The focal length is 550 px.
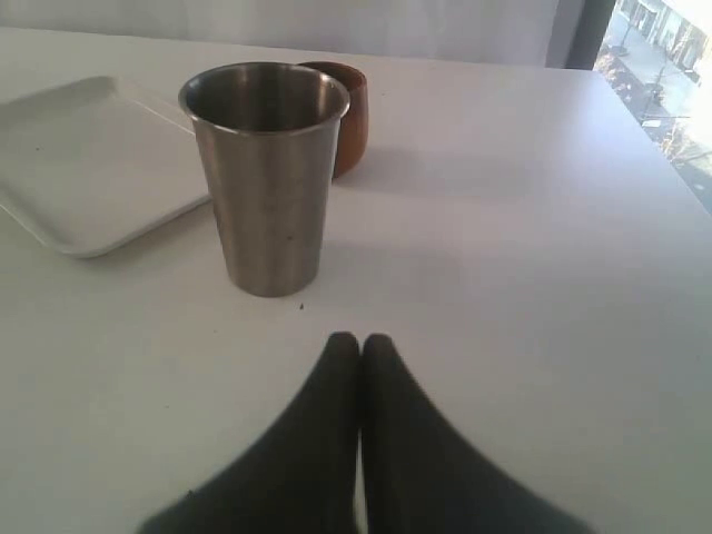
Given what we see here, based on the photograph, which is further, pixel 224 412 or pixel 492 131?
pixel 492 131

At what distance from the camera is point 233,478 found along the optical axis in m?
0.066

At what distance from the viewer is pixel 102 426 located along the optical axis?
269 millimetres

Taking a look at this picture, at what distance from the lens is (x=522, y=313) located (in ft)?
1.138

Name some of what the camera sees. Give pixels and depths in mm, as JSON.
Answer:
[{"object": "tumbler", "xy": [268, 179], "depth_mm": 275}, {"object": "wooden cup", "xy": [354, 134], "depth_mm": 442}, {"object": "tray", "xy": [78, 167], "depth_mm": 456}]

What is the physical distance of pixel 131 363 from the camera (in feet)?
0.987

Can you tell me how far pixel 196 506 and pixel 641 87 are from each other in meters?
2.042

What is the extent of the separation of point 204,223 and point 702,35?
1843 millimetres

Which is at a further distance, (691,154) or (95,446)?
(691,154)

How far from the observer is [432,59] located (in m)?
0.730

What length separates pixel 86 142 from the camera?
1.603ft

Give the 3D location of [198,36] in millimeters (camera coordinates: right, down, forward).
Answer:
(-210, -281, 745)

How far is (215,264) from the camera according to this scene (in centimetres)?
37.0

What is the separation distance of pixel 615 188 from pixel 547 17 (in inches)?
12.47

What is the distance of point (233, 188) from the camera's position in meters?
0.286

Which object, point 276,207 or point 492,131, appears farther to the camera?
point 492,131

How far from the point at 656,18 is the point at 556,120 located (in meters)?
1.543

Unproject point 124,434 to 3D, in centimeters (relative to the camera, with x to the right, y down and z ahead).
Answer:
(-11.1, 9.1, 26.6)
